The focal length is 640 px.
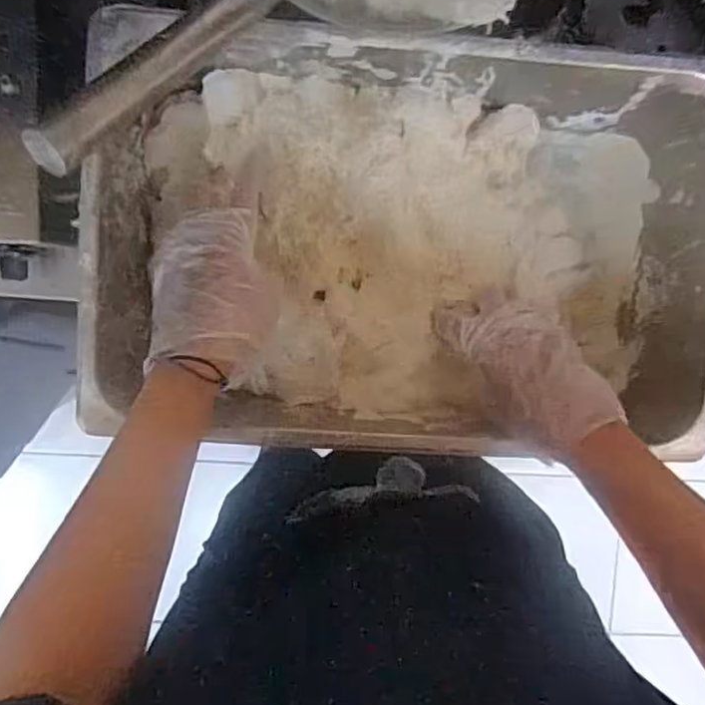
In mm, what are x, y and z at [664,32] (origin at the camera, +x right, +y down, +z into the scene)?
(311, -319, 645)

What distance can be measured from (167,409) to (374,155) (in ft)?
0.917

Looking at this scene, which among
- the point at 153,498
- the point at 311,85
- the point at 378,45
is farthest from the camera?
the point at 311,85

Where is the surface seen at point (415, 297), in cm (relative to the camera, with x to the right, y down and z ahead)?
(5.9, -5.1, 59.4)

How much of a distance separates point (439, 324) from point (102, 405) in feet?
0.972

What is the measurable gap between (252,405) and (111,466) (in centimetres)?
17.3

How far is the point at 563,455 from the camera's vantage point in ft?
1.569

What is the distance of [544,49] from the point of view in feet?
1.659

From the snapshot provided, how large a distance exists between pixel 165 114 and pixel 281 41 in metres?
0.137

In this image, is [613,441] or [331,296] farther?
[331,296]

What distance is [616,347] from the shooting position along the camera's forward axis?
0.655 metres

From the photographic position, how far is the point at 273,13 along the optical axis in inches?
19.01

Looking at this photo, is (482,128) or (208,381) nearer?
(208,381)

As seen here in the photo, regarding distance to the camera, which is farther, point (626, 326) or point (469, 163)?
point (626, 326)

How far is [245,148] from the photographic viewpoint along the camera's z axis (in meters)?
0.544

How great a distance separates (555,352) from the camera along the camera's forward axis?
0.527 metres

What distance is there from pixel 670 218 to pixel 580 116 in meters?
0.127

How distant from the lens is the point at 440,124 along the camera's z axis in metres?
0.572

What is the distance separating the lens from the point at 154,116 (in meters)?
0.580

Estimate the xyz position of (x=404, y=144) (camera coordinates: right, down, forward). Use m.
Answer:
(0.046, -0.182, 0.563)

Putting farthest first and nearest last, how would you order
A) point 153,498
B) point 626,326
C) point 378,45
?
point 626,326, point 378,45, point 153,498

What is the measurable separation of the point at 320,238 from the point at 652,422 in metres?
0.357

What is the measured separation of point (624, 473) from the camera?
0.458 meters
